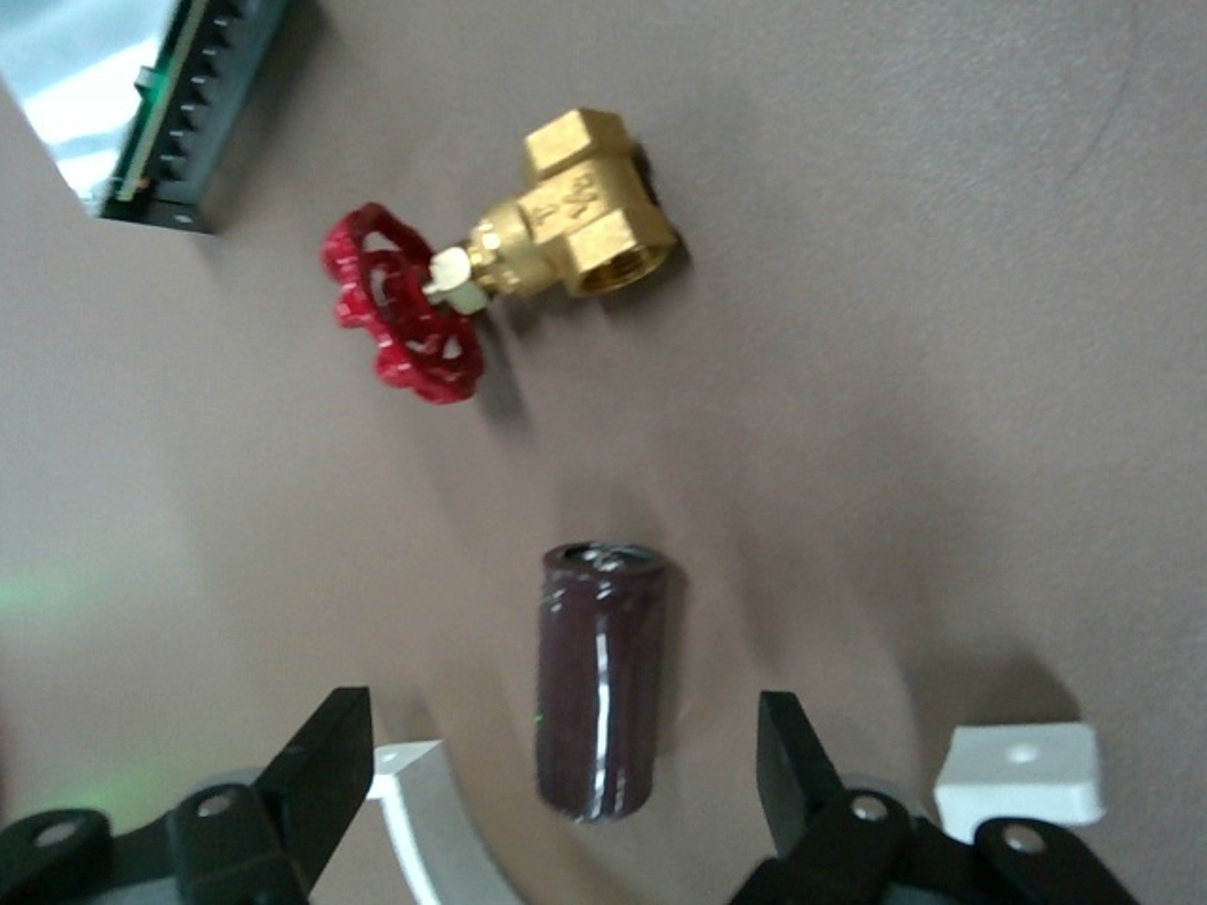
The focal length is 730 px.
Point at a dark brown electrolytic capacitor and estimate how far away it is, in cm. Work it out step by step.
Pixel: (604, 679)
Edge pixels: (592, 821), (606, 544)
Size in the image = √((606 - 592)² + (821 - 544)²) = 277 px
True size ≈ 6.5 cm
Distance = focal length × true size / size in the image = 730 × 6.5 / 277 = 17.1 cm
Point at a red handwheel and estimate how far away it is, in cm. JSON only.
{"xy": [446, 370], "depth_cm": 17.6}
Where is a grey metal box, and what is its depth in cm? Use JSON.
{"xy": [151, 95], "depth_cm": 20.8}
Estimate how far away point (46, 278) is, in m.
0.315
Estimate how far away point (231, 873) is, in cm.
8.6
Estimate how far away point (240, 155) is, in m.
0.243
